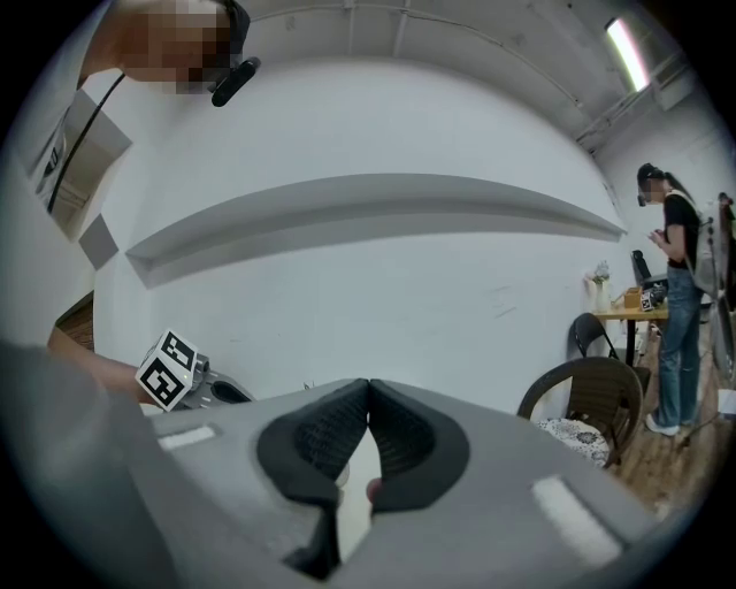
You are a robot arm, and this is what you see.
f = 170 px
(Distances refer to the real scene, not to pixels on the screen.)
Going straight from the spot at pixel 297,389 to the spot at pixel 444,231 covers 82.4 centimeters.
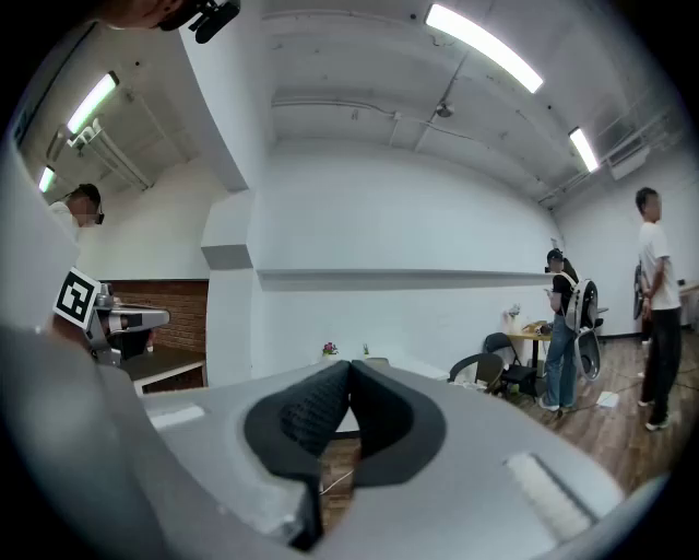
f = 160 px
Going straight from the spot at pixel 312,305 to the spot at pixel 402,163 covers 188.1 centimeters.
